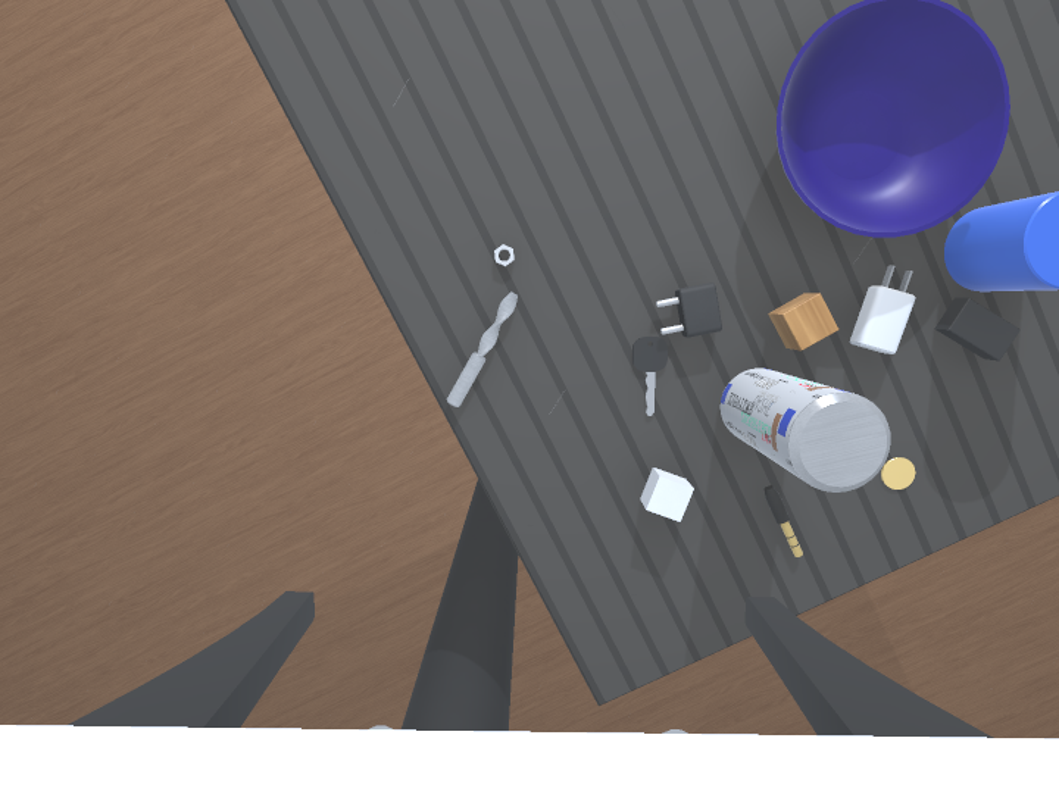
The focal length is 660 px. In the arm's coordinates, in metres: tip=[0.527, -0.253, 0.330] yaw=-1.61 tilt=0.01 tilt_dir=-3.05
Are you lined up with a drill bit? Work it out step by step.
Drill bit: pixel (484, 349)
Where the gripper would land: (531, 400)
Gap right in the picture ≈ -0.033 m
Gap up in the picture ≈ 0.037 m
Picture right, in the arm's axes = (cos(yaw), sin(yaw)) = (cos(-1.61), sin(-1.61)) = (-0.039, -0.999)
Picture up, in the arm's axes = (-sin(yaw), cos(yaw)) = (0.999, -0.039)
Move = gap right × picture right + gap up × picture up = -0.033 × (-0.039, -0.999) + 0.037 × (0.999, -0.039) = (0.038, 0.032) m
Goal = tip + move = (0.527, -0.253) + (0.038, 0.032) = (0.565, -0.221) m
Distance to move = √(0.038² + 0.032²) = 0.050 m
Lined up (within 0.02 m)? 0.050 ≥ 0.02, so no
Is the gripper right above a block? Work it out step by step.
Block: pixel (803, 321)
Where the gripper would land: (531, 400)
Gap right in the picture ≈ 0.179 m
Gap up in the picture ≈ 0.060 m
Picture right, in the arm's axes = (cos(yaw), sin(yaw)) = (cos(-1.61), sin(-1.61)) = (-0.039, -0.999)
Picture up, in the arm's axes = (-sin(yaw), cos(yaw)) = (0.999, -0.039)
Move = gap right × picture right + gap up × picture up = 0.179 × (-0.039, -0.999) + 0.060 × (0.999, -0.039) = (0.053, -0.181) m
Goal = tip + move = (0.527, -0.253) + (0.053, -0.181) = (0.580, -0.434) m
Distance to move = √(0.053² + (-0.181)²) = 0.189 m
Lined up (within 0.02 m)? 0.189 ≥ 0.02, so no
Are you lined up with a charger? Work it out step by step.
Charger: pixel (694, 310)
Where the gripper would land: (531, 400)
Gap right in the picture ≈ 0.109 m
Gap up in the picture ≈ 0.065 m
Picture right, in the arm's axes = (cos(yaw), sin(yaw)) = (cos(-1.61), sin(-1.61)) = (-0.039, -0.999)
Picture up, in the arm's axes = (-sin(yaw), cos(yaw)) = (0.999, -0.039)
Move = gap right × picture right + gap up × picture up = 0.109 × (-0.039, -0.999) + 0.065 × (0.999, -0.039) = (0.061, -0.111) m
Goal = tip + move = (0.527, -0.253) + (0.061, -0.111) = (0.588, -0.364) m
Distance to move = √(0.061² + (-0.111)²) = 0.127 m
Lined up (within 0.02 m)? 0.127 ≥ 0.02, so no
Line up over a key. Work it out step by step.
Key: pixel (650, 363)
Where the gripper would land: (531, 400)
Gap right in the picture ≈ 0.083 m
Gap up in the picture ≈ 0.028 m
Picture right, in the arm's axes = (cos(yaw), sin(yaw)) = (cos(-1.61), sin(-1.61)) = (-0.039, -0.999)
Picture up, in the arm's axes = (-sin(yaw), cos(yaw)) = (0.999, -0.039)
Move = gap right × picture right + gap up × picture up = 0.083 × (-0.039, -0.999) + 0.028 × (0.999, -0.039) = (0.025, -0.084) m
Goal = tip + move = (0.527, -0.253) + (0.025, -0.084) = (0.552, -0.337) m
Distance to move = √(0.025² + (-0.084)²) = 0.088 m
Lined up before moving (within 0.02 m)? 0.088 ≥ 0.02, so no
